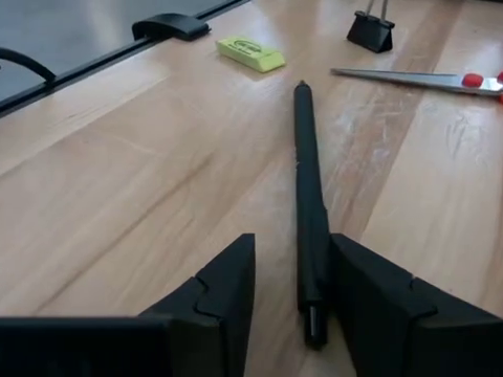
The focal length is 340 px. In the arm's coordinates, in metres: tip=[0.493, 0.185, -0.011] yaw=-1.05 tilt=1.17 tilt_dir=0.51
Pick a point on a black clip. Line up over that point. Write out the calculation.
Black clip: pixel (371, 30)
Going straight down, the gripper lands at: (287, 256)
Offset right in the image ≈ 0.071 m
Offset up in the image ≈ 0.183 m
Image right, in the arm's axes = (cos(yaw), sin(yaw)) = (cos(-1.05), sin(-1.05)) = (0.498, -0.867)
Image up, in the arm's axes = (-sin(yaw), cos(yaw)) = (0.867, 0.498)
Move = offset right · image right + offset up · image up = 0.071 · (0.498, -0.867) + 0.183 · (0.867, 0.498) = (0.194, 0.030) m
New position = tip + move = (0.493, 0.185) + (0.194, 0.030) = (0.687, 0.215) m
Length of the move = √(0.194² + 0.030²) = 0.196 m
Lined up to begin with (within 0.02 m)? 0.196 ≥ 0.02, so no
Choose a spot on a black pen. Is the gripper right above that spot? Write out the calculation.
Black pen: pixel (307, 221)
Going straight down, the gripper lands at: (287, 256)
Offset right in the image ≈ 0.006 m
Offset up in the image ≈ 0.009 m
Image right, in the arm's axes = (cos(yaw), sin(yaw)) = (cos(-1.05), sin(-1.05)) = (0.498, -0.867)
Image up, in the arm's axes = (-sin(yaw), cos(yaw)) = (0.867, 0.498)
Move = offset right · image right + offset up · image up = 0.006 · (0.498, -0.867) + 0.009 · (0.867, 0.498) = (0.011, -0.001) m
New position = tip + move = (0.493, 0.185) + (0.011, -0.001) = (0.504, 0.184) m
Length of the move = √(0.011² + (-0.001)²) = 0.011 m
Lined up (within 0.02 m)? 0.011 < 0.02, so yes
